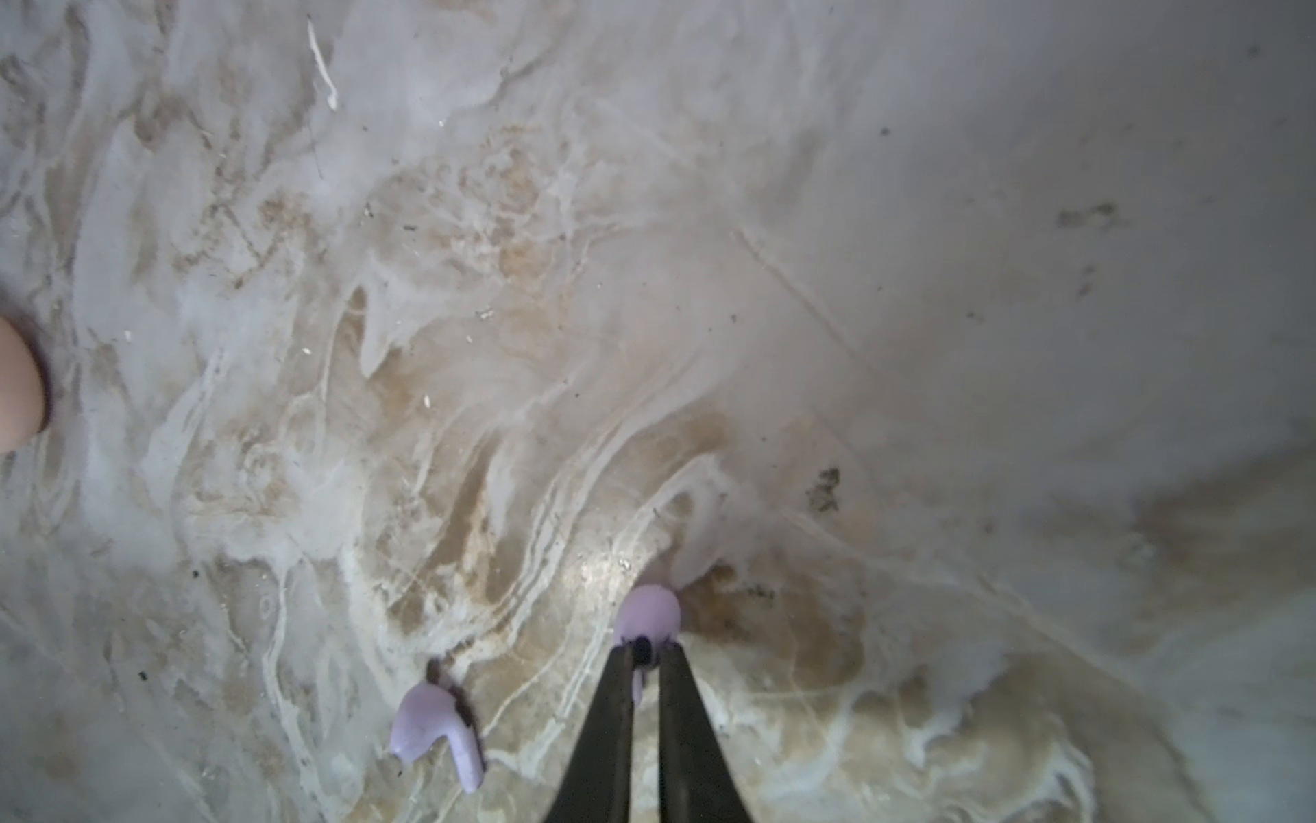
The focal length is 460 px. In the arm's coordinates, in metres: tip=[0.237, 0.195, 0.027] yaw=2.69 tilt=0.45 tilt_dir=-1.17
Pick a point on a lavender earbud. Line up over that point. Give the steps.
Lavender earbud: at (646, 615)
Spot straight below the gripper: (660, 634)
Offset right in the picture: about -0.002 m
Offset up in the picture: about 0.007 m
Picture right, in the arm's axes = (cos(yaw), sin(yaw)) = (cos(2.69), sin(2.69)) = (-0.900, 0.436)
Picture up, in the arm's axes = (-sin(yaw), cos(yaw)) = (-0.436, -0.900)
Move = offset right * picture right + offset up * picture up = -0.002 * (-0.900, 0.436) + 0.007 * (-0.436, -0.900) = (-0.001, -0.007) m
Goal = tip + move = (0.237, 0.195) + (-0.001, -0.007) = (0.236, 0.188) m
Distance to move = sqrt((-0.001)^2 + (-0.007)^2) = 0.007 m
Lined up already (within 0.02 m)? 0.007 < 0.02, so yes
